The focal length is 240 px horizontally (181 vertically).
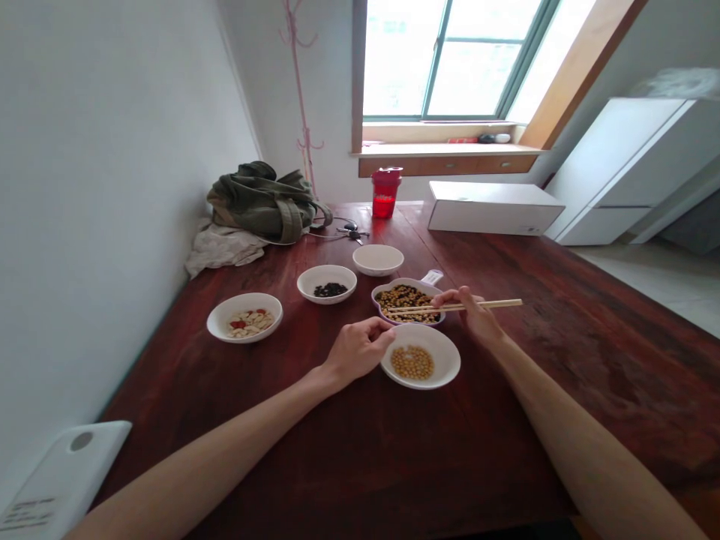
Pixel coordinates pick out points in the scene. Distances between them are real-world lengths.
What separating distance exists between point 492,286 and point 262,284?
1.709 feet

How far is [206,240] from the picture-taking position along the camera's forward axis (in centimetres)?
56.6

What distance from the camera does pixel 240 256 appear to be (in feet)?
1.93

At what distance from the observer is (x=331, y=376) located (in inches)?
12.58

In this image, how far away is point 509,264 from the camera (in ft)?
2.07

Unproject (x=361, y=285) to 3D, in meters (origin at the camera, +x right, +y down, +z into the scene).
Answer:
(0.003, 0.045, 0.549)

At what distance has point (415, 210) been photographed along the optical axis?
0.90m

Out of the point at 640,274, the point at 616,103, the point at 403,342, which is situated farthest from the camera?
the point at 640,274

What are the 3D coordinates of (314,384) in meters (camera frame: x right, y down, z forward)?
(-0.059, 0.193, 0.305)

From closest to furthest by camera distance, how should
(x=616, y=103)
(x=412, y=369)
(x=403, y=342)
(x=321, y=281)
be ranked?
1. (x=412, y=369)
2. (x=403, y=342)
3. (x=321, y=281)
4. (x=616, y=103)

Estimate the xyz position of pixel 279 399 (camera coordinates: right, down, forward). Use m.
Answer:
(-0.100, 0.212, 0.296)

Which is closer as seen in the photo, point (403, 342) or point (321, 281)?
point (403, 342)

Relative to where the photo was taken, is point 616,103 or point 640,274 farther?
point 640,274

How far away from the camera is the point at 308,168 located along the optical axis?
5.084 feet

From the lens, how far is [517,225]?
728mm

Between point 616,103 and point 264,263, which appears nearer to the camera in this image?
point 264,263

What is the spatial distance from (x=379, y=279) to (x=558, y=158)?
2.40 meters

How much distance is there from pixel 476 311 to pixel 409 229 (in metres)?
0.48

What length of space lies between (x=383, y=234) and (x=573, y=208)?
2.09 metres

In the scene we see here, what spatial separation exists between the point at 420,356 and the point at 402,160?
198.5cm

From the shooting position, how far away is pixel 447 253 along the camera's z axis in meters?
0.66

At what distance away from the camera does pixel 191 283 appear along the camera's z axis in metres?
0.54

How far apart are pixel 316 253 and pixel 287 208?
0.18 m
